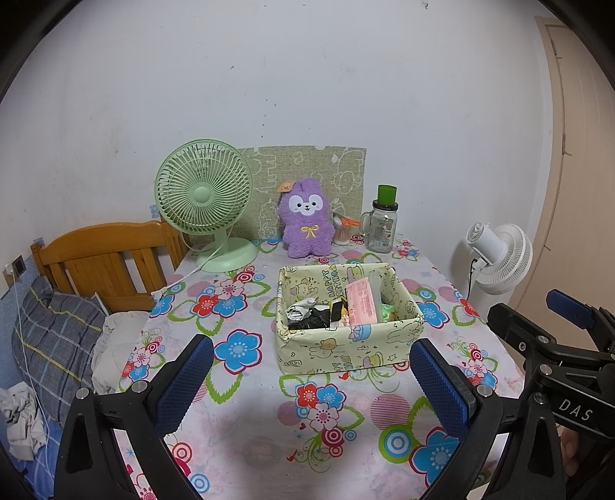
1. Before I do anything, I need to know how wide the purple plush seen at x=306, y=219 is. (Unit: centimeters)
approx. 13 centimeters
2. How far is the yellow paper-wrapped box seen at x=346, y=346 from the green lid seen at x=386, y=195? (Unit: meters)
approx. 0.44 meters
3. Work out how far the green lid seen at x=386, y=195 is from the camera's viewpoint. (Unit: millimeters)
approx. 575 millimeters
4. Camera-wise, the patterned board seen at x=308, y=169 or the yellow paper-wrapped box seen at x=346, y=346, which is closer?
the yellow paper-wrapped box
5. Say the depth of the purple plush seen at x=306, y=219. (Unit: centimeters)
approx. 60 centimeters
